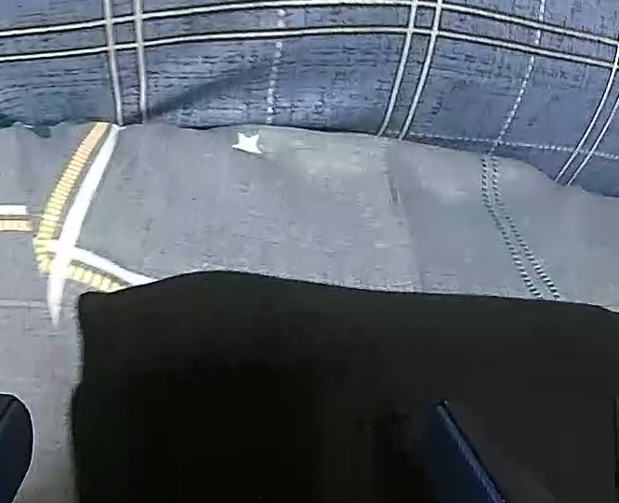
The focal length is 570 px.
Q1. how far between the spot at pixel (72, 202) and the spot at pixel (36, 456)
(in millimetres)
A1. 122

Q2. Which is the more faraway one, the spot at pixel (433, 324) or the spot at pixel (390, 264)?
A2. spot at pixel (390, 264)

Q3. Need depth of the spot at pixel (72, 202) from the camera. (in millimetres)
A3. 242

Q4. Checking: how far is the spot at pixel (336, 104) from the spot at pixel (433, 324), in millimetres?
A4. 195

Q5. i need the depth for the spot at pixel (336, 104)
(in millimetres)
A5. 322

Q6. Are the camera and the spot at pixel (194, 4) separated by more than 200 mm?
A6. yes

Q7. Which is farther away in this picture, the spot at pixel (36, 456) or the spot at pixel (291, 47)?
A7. spot at pixel (291, 47)

